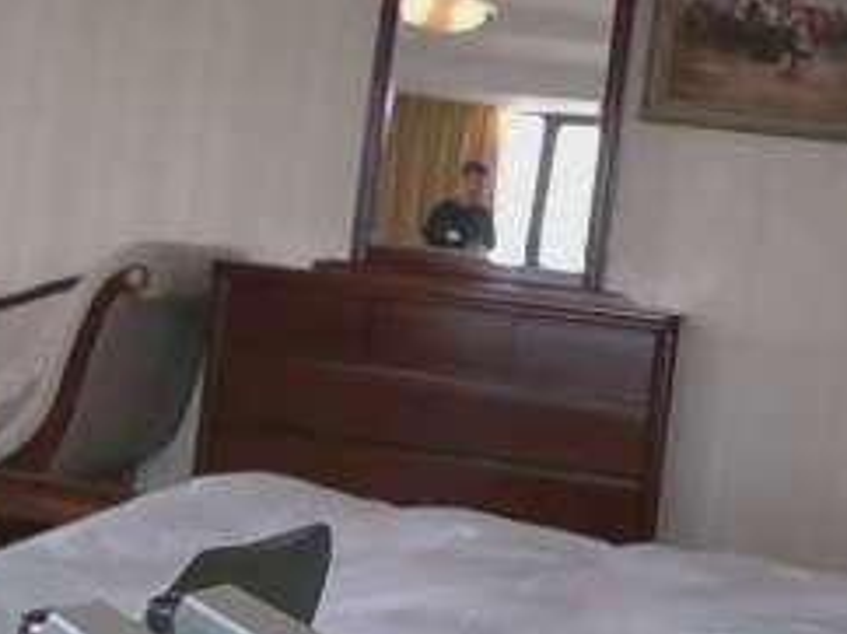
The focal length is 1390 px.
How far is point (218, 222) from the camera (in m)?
3.821
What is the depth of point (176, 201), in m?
3.833
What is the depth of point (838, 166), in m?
3.672
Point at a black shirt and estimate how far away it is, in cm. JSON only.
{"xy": [453, 225], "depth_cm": 374.4}
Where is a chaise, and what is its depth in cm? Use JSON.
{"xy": [57, 376], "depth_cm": 311.9}
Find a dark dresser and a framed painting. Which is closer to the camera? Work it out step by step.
Dark dresser: at (470, 390), depth ≈ 329.3 cm
Framed painting: at (796, 26), depth ≈ 368.7 cm
Compare the depths: 329.3 < 368.7
Closer: dark dresser
